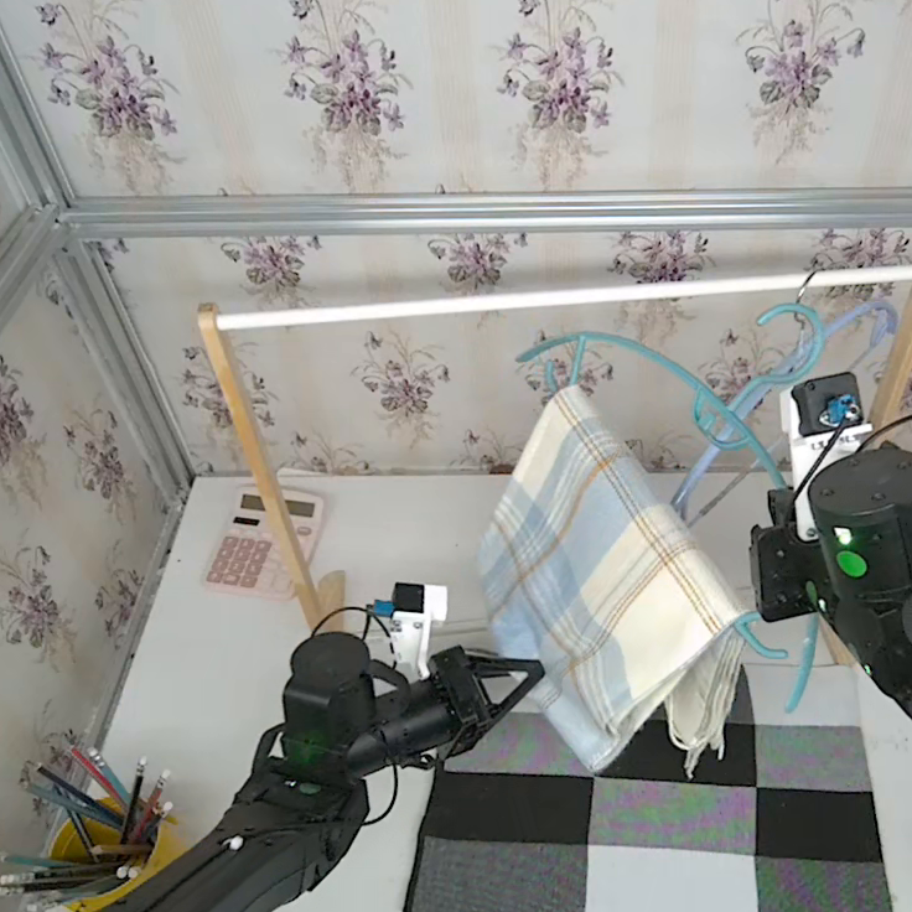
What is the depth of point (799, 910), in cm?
85.6
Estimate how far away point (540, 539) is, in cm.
78.7
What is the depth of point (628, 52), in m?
0.881
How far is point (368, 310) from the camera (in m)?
0.727
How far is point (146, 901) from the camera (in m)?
0.497
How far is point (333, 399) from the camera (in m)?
1.191
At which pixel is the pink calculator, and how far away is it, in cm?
(247, 556), 111.7 cm
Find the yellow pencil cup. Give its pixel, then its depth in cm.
(79, 828), 80.2 cm
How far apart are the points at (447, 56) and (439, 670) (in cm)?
59.7
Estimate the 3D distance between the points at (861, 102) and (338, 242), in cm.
58.1
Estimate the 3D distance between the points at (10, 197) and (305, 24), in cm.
35.0
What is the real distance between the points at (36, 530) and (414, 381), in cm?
46.2
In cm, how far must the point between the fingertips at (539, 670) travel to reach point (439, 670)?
11.0
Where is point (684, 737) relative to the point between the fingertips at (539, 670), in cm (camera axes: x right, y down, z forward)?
12.7, 5.6, -1.6
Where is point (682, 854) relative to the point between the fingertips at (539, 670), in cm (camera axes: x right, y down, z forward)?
13.6, 19.2, 9.0
